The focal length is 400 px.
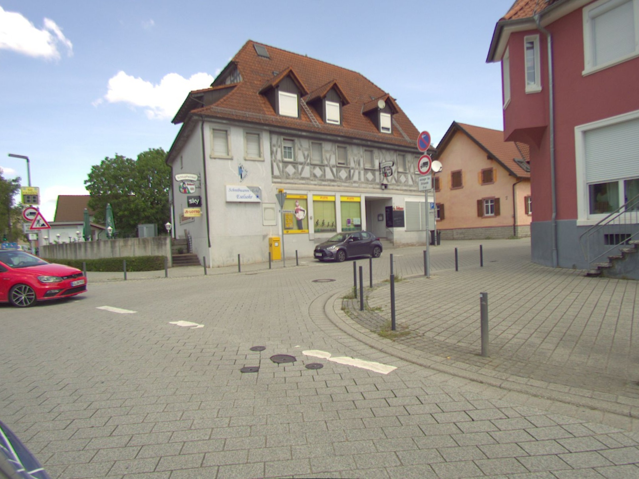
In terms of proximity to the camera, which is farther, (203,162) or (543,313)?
(203,162)

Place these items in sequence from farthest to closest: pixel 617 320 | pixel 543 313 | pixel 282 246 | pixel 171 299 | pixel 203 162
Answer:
pixel 203 162
pixel 282 246
pixel 171 299
pixel 543 313
pixel 617 320

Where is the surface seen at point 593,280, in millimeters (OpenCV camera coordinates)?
(6620, 971, 9638)

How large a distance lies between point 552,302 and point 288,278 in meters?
8.77

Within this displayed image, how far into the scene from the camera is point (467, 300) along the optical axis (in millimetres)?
8053

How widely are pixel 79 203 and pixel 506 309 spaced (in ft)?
244

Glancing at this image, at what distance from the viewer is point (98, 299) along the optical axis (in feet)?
34.0

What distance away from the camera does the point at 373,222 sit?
29311mm

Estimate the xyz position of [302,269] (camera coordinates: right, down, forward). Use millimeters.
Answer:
(-763, 1299, 18005)

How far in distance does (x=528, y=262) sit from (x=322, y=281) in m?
7.70

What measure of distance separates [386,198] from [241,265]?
38.2ft

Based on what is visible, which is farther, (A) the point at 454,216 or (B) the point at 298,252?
(A) the point at 454,216

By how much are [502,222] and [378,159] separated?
537 inches

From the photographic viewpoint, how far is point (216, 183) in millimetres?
20119

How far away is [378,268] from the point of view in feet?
53.5

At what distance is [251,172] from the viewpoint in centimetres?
2130

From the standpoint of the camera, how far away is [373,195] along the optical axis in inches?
1049

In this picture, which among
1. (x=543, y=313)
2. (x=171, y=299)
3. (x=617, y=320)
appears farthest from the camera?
(x=171, y=299)

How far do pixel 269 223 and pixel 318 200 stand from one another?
11.9 feet

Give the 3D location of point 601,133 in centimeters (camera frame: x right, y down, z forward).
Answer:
(788, -289, 1113)

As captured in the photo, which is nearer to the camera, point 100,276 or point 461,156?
point 100,276

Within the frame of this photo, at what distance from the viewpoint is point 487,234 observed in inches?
1361

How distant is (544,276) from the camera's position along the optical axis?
10.9 meters
